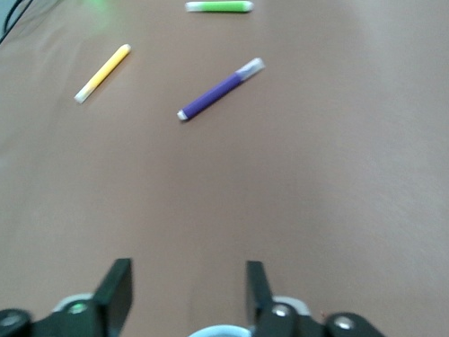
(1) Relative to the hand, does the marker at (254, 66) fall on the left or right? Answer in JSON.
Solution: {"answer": "right"}
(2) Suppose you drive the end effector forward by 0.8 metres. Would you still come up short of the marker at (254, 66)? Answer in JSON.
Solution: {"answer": false}
